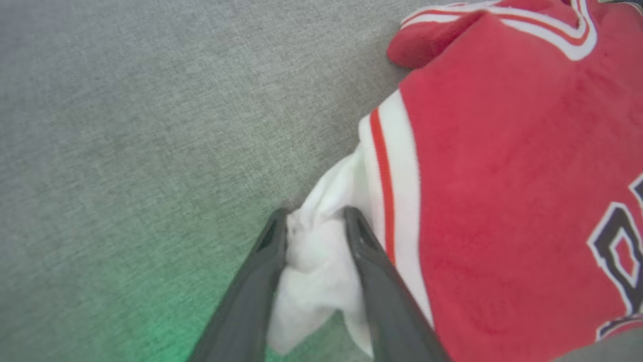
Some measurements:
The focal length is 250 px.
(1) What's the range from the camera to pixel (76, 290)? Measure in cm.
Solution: ~8.4 cm
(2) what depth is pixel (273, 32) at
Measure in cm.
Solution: ~12.5 cm
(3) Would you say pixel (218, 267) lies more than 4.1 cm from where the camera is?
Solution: yes
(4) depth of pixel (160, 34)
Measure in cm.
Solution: ~11.3 cm
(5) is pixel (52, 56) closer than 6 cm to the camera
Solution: no
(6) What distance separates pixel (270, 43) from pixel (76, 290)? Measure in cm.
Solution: ~13.2 cm
